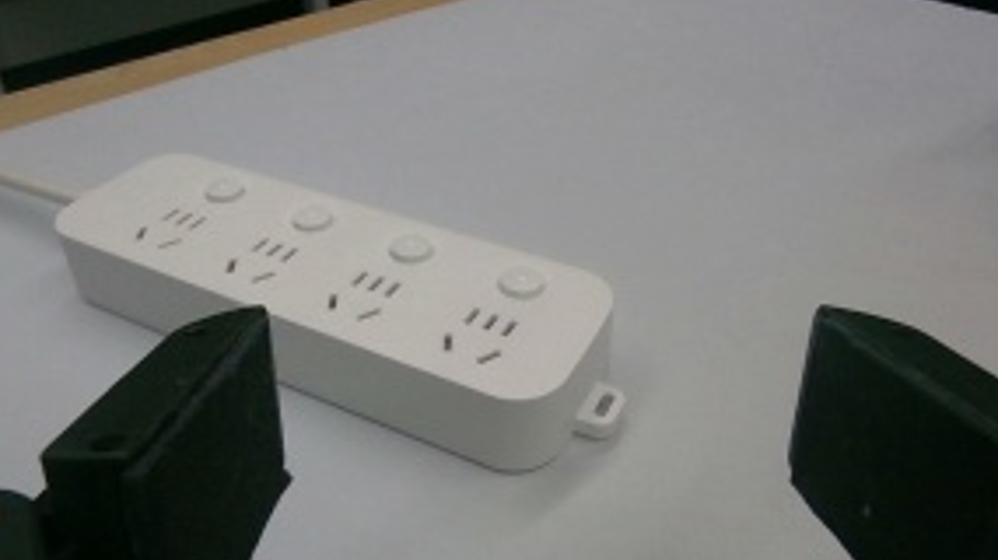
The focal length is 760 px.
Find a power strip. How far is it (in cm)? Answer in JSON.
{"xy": [442, 330], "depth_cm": 23.4}
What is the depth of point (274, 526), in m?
0.219
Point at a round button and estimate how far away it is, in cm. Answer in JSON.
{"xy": [520, 281], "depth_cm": 25.0}
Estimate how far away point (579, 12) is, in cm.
54.3
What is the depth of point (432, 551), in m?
0.214
